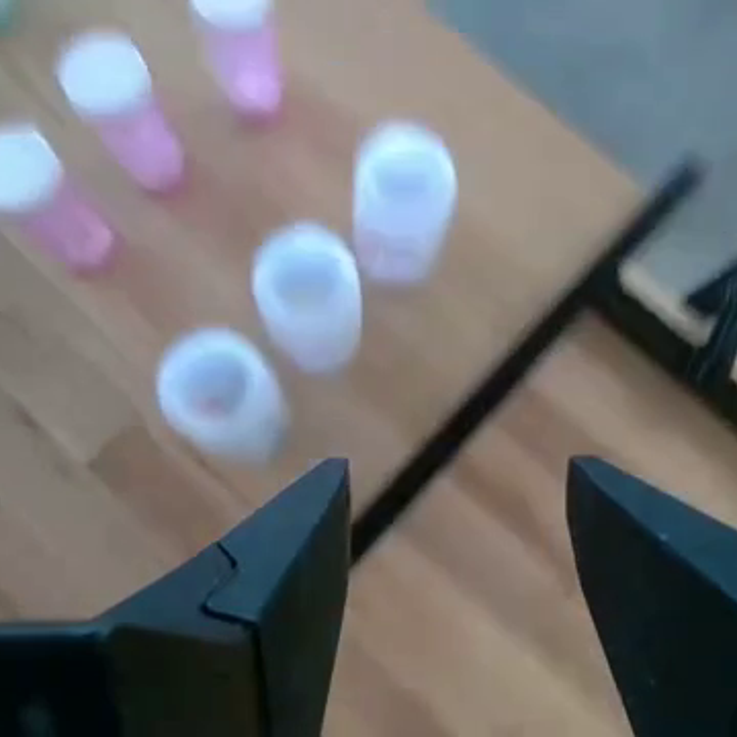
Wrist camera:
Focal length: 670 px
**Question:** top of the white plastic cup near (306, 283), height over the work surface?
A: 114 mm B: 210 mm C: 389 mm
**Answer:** B: 210 mm

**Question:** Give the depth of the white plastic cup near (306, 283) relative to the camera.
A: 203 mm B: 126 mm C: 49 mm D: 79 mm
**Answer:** A: 203 mm

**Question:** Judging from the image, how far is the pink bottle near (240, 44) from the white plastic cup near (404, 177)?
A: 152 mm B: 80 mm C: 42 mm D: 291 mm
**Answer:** B: 80 mm

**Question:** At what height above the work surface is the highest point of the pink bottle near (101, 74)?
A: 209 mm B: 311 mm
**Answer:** A: 209 mm

